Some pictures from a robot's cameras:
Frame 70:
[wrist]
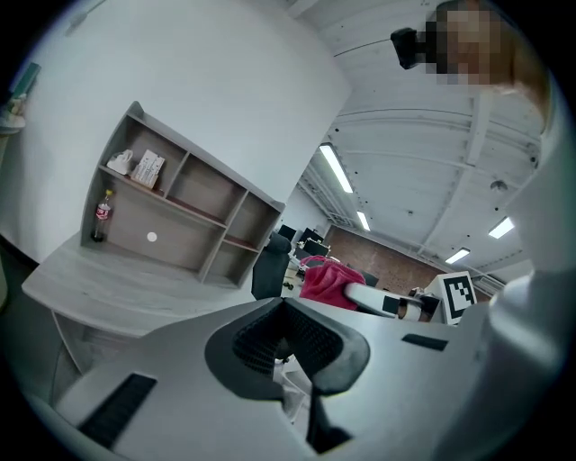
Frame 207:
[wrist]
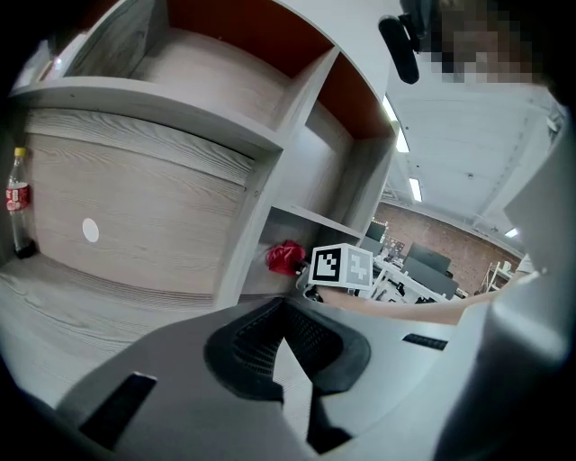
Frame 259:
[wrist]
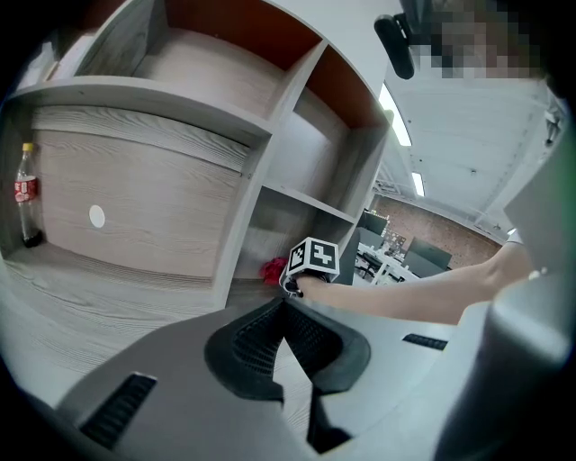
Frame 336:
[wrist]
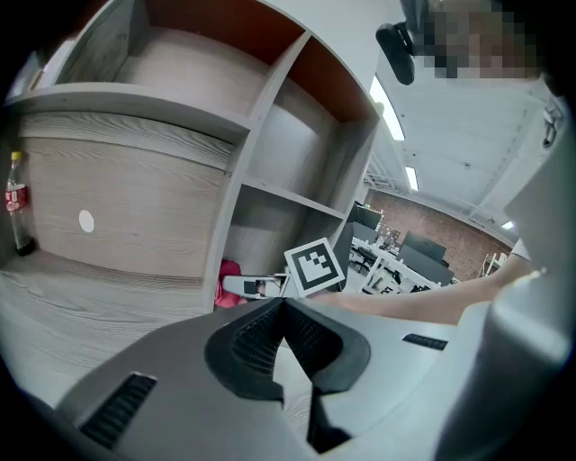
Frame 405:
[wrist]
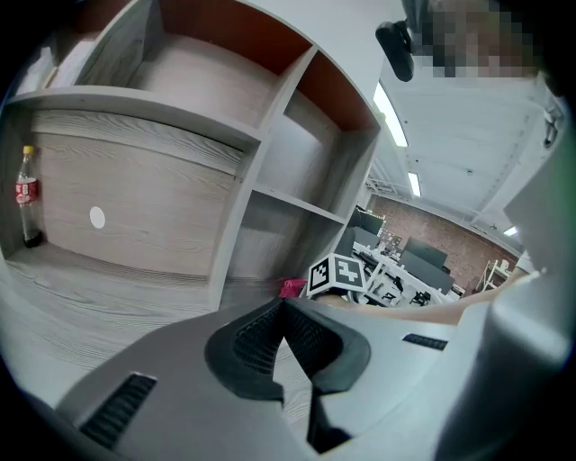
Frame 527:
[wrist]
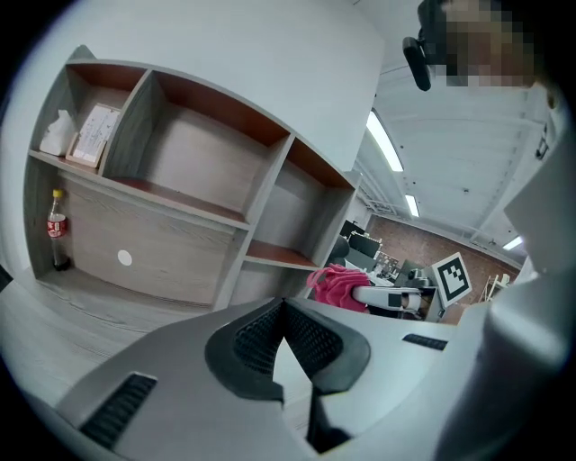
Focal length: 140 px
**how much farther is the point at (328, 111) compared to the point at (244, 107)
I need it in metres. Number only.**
0.20

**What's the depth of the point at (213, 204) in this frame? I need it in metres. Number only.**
0.32

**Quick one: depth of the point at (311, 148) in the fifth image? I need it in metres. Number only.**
0.34

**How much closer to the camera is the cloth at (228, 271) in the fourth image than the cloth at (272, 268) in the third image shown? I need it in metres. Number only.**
0.18

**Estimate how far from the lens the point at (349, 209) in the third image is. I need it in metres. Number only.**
0.32

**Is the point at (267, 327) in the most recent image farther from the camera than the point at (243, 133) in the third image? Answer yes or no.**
no

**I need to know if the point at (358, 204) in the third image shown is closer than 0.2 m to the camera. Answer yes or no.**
no

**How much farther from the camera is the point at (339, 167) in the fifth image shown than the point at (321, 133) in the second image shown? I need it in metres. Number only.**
0.07

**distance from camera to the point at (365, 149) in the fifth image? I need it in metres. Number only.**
0.30

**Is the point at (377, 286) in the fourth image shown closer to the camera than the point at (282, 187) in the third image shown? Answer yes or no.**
no

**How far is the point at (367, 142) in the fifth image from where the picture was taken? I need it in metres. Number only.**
0.29

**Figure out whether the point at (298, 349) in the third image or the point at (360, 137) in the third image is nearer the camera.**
point at (298, 349) in the third image

